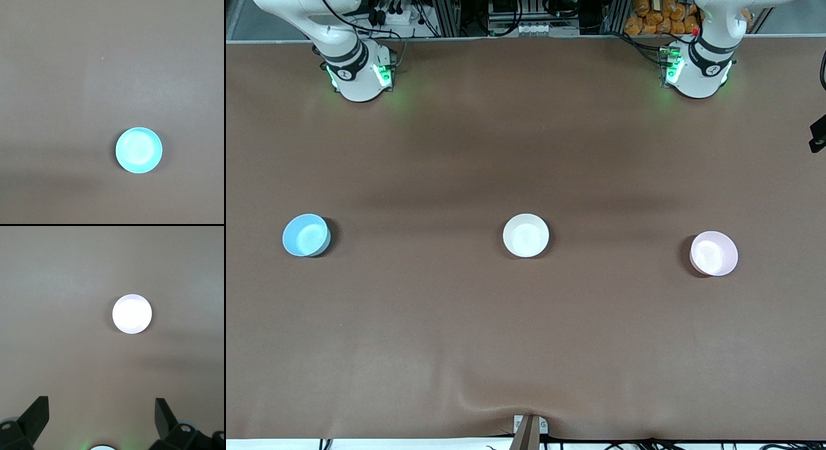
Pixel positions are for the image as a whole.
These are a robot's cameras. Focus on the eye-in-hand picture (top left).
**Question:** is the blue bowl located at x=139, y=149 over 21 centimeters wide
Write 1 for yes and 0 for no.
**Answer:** 0

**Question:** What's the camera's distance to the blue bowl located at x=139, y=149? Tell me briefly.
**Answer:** Depth: 66.4 centimeters.

